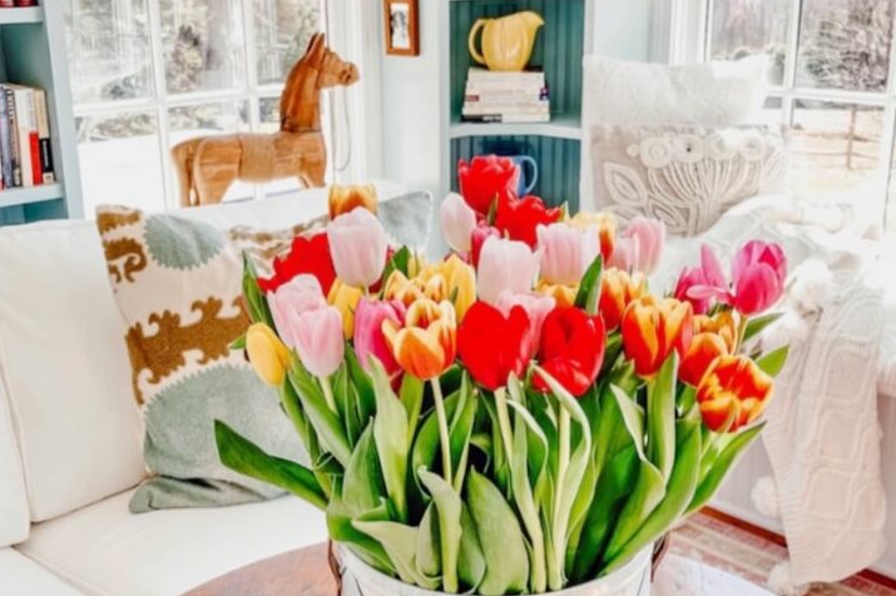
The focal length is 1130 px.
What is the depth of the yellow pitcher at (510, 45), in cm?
308.6
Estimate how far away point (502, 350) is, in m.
0.764
